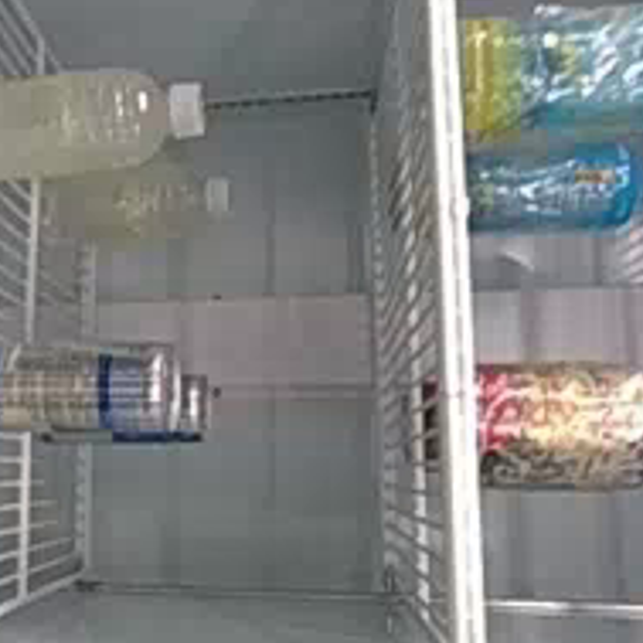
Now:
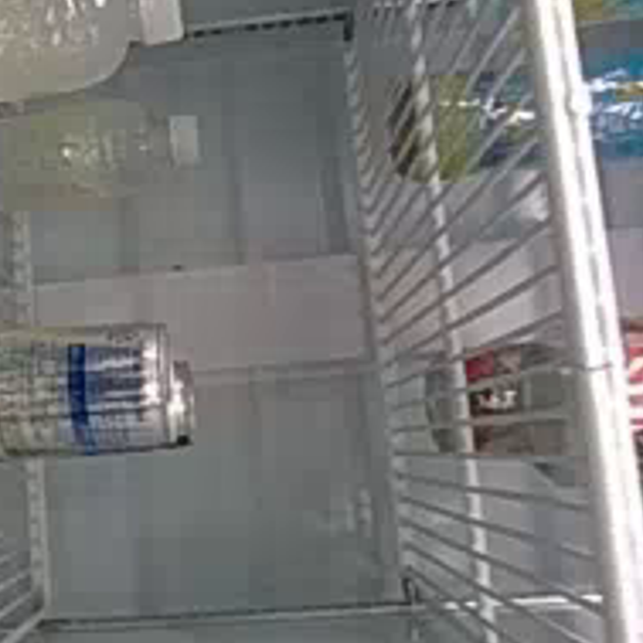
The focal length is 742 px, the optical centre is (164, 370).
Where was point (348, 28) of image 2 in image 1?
[373, 103]
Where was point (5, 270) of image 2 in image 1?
[73, 292]
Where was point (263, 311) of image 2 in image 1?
[285, 338]
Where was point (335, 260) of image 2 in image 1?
[348, 299]
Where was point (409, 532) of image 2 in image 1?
[391, 533]
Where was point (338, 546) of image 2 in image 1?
[335, 542]
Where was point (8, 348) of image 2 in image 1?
[58, 354]
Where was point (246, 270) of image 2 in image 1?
[273, 302]
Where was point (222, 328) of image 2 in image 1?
[250, 350]
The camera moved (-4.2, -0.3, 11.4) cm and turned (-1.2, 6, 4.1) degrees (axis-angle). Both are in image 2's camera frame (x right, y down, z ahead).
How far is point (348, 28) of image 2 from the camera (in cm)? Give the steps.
Match in image 1: (373, 103)
Lens distortion: small
Without the rotation = (373, 103) rotated by (1.2, -6, -4.1) degrees = (273, 80)
Disparity in x = 273 - 348 = -75 px
Pixels from centre = 273 - 164 = 109 px
Depth = (focal length × move right - pixels from centre × move ahead) / disparity = (742 × (-4.2) - 109 × 11.4) / (-75) = (-3116.4 - 1242.6) / (-75) = -4359 / (-75) = 58.1 cm
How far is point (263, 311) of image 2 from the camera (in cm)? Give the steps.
Match in image 1: (285, 338)
Lens distortion: small
Without the rotation = (285, 338) rotated by (1.2, -6, -4.1) degrees = (203, 317)
Disparity in x = 203 - 263 = -60 px
Pixels from centre = 203 - 164 = 39 px
Depth = (focal length × move right - pixels from centre × move ahead) / disparity = (742 × (-4.2) - 39 × 11.4) / (-60) = (-3116.4 - 444.6) / (-60) = -3561 / (-60) = 59.4 cm
